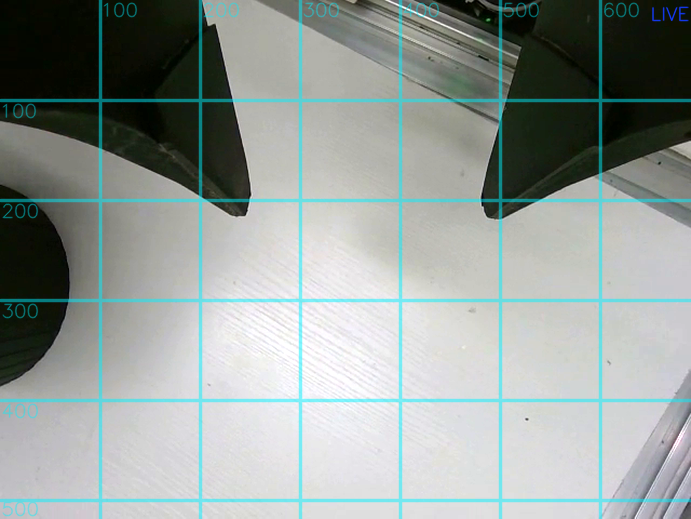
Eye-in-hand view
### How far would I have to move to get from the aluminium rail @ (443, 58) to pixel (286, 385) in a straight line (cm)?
28.8

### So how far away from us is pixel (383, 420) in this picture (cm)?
32.6

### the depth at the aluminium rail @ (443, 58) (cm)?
33.7

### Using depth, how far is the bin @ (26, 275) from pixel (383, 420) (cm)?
29.1

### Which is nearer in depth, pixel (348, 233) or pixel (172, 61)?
pixel (172, 61)

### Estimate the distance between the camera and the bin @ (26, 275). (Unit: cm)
31.4

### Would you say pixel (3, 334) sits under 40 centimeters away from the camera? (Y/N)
Y

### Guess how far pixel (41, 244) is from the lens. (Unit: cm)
33.5

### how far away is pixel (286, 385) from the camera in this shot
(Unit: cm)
33.6

